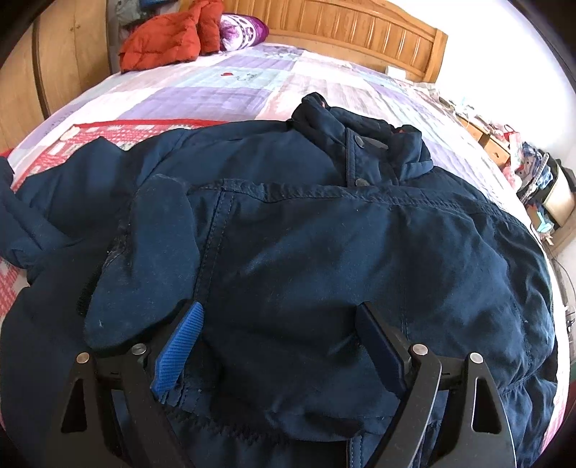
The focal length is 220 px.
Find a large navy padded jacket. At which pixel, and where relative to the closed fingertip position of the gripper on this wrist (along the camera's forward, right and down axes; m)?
(324, 234), offset (0.005, 0.025, -0.043)

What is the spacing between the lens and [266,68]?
0.617m

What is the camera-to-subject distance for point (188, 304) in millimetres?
100

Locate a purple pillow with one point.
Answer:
[244,30]

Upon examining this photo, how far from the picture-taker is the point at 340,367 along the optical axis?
0.100 metres

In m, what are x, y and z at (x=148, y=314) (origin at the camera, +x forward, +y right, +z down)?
(0.087, -0.062, 0.032)

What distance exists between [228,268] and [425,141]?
53.3cm

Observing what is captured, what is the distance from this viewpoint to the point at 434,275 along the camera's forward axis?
4.77 inches

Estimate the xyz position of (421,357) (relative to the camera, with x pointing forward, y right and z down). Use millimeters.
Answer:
(61, 50, 41)

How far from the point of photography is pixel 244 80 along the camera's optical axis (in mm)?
486

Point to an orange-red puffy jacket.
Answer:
(162, 43)

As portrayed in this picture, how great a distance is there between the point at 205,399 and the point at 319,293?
0.282 ft

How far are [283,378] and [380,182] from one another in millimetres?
195

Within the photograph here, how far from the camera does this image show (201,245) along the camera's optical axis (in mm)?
131

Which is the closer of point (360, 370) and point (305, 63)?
point (360, 370)

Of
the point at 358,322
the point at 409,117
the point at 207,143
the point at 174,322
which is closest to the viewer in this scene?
the point at 174,322

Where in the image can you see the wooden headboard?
[342,25]

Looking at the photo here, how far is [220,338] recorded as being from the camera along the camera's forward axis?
0.360 feet

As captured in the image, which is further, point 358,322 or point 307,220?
point 307,220

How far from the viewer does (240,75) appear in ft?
1.703

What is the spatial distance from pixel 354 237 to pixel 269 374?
0.095 meters
